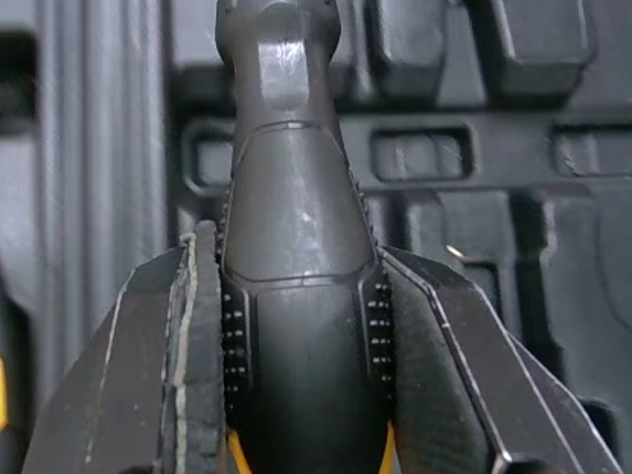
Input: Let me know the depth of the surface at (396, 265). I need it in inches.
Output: Depth: 3.3 inches.
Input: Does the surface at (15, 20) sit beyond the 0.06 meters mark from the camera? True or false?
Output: True.
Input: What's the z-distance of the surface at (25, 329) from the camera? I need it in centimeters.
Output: The depth is 12.1 centimeters.
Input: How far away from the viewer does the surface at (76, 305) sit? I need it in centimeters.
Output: The camera is 12.0 centimeters from the surface at (76, 305).
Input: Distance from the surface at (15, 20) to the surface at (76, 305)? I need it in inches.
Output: Close to 2.6 inches.
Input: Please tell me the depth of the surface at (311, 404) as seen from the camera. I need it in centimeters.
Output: Roughly 7.7 centimeters.
